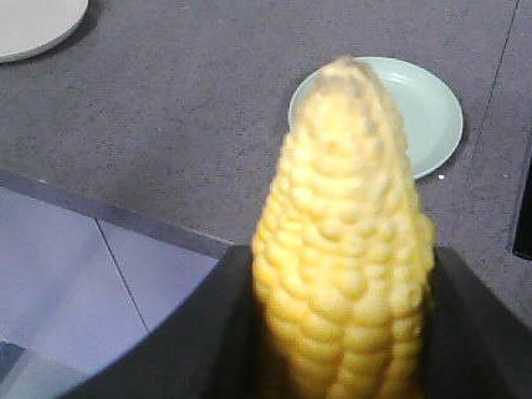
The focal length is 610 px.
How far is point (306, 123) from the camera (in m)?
0.103
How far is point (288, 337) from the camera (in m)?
0.103
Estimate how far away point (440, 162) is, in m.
0.657
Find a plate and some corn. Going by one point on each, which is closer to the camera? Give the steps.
Plate: at (9, 14), depth ≈ 84.6 cm
Corn: at (342, 241), depth ≈ 10.0 cm
Depths: 10.0 < 84.6
Closer: corn
